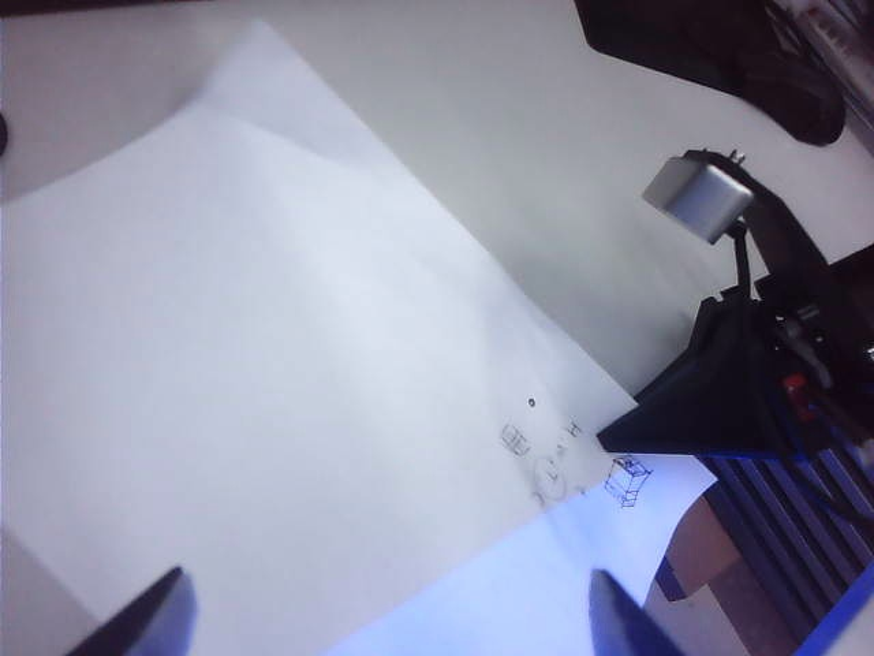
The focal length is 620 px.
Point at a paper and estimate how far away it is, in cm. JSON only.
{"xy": [271, 368], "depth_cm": 24.6}
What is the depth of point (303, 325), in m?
0.261
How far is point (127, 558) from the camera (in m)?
0.198
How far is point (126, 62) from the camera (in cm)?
29.2
